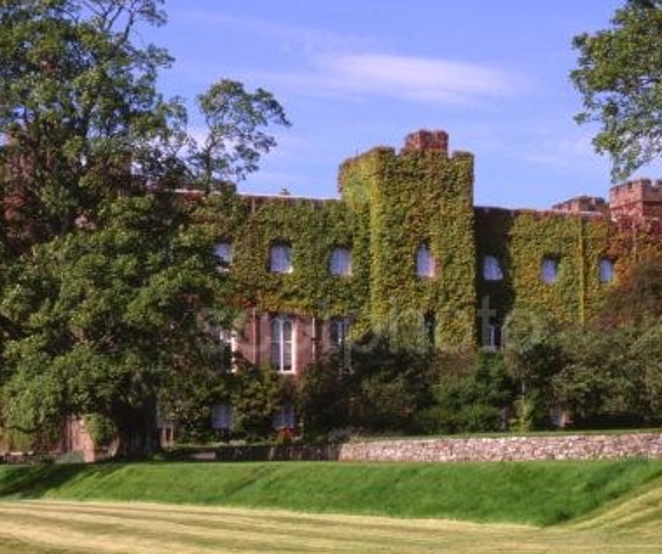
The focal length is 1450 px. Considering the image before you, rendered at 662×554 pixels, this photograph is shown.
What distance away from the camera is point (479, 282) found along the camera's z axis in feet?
211

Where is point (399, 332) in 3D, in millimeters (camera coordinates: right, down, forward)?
(2673, 2194, 56595)

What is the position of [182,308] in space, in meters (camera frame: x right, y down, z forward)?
(-4.36, 0.93, 42.65)

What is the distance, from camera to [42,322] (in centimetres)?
4158

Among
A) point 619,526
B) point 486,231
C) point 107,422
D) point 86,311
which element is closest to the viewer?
point 619,526

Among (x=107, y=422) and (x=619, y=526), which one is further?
(x=107, y=422)

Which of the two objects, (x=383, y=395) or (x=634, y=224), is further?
(x=634, y=224)

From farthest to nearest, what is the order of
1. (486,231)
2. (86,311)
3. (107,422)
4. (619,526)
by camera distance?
(486,231) > (107,422) > (86,311) > (619,526)

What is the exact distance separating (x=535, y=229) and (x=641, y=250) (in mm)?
5583

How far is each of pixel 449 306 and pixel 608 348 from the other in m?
14.1

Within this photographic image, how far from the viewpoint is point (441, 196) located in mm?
63357

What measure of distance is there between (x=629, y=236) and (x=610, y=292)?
297 inches

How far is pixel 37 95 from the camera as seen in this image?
43321 millimetres

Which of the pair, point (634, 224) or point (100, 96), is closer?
point (100, 96)

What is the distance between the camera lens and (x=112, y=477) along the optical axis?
41.5m

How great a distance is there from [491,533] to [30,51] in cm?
2637

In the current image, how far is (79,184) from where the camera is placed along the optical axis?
44196 millimetres

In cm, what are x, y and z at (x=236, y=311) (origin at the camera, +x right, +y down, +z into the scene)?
(-287, 107, 4411)

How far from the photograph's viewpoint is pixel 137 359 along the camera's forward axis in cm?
4097

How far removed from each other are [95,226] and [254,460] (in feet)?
29.8

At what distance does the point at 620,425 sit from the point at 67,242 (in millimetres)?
21425

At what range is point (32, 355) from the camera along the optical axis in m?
41.6

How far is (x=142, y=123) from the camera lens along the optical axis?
43712 mm
